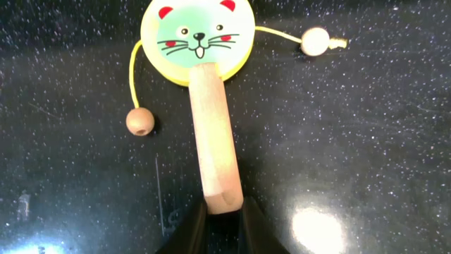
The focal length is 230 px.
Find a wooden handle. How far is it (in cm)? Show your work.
Pixel: (220, 175)
Edges: (201, 64), (226, 212)
Apparent size = sqrt((226 - 201)**2 + (212 - 64)**2) = 150 px
True size ~ 5.8 cm
Depth = focal length * true size / apparent size = 230 * 5.8 / 150 = 8.9 cm
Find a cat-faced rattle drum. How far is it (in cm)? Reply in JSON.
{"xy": [198, 32], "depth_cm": 9.3}
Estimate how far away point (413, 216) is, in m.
0.10
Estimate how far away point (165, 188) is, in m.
0.10
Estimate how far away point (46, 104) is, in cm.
10.6
